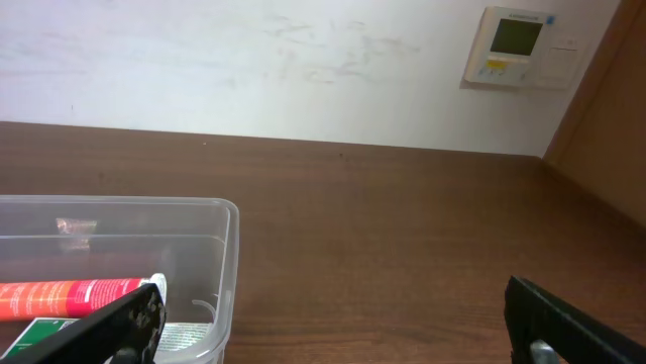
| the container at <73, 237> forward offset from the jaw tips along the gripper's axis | 15cm. |
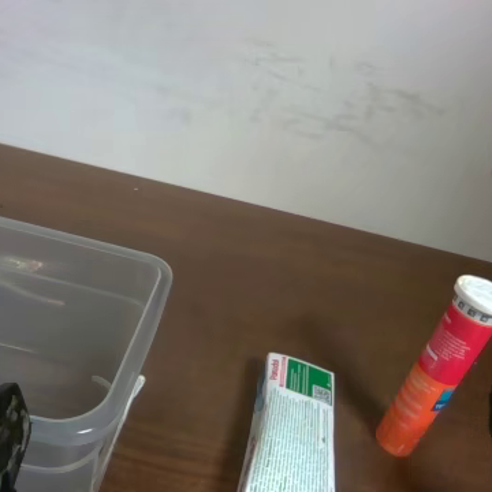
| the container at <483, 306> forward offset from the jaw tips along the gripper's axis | 13cm. |
